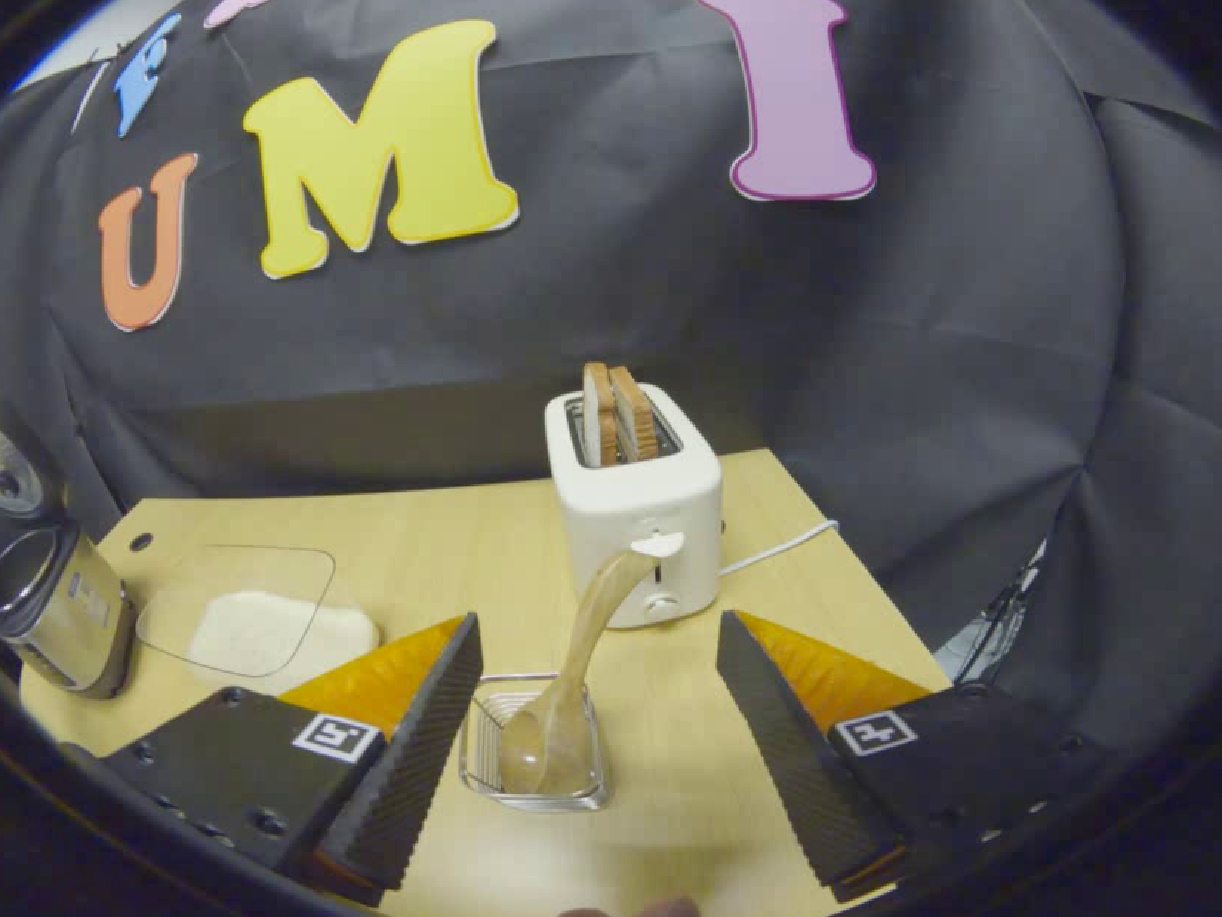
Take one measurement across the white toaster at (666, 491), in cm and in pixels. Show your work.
Real size ≈ 10.9 cm
Edges: (563, 512), (723, 480)
Size in pixels = sqrt((723 - 563)^2 + (512 - 480)^2) = 163 px
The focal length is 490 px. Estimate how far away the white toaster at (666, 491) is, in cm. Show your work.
Depth = focal length * real size / size in pixels = 490 * 10.9 / 163 = 32.8 cm
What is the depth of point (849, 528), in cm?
55.7
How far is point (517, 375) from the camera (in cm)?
52.0
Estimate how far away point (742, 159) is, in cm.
36.6
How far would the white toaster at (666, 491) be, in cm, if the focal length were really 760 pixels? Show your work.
Depth = focal length * real size / size in pixels = 760 * 10.9 / 163 = 50.8 cm
